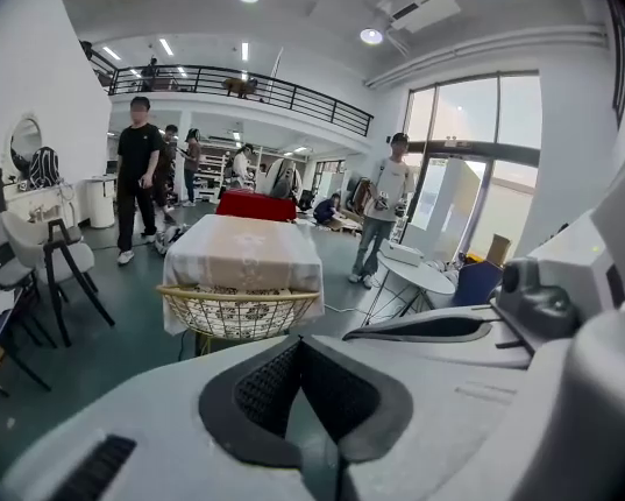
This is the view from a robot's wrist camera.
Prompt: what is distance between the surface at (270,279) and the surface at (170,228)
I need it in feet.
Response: 5 feet

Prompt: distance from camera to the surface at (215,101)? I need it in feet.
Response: 10 feet

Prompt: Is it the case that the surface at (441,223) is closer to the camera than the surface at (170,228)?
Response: no

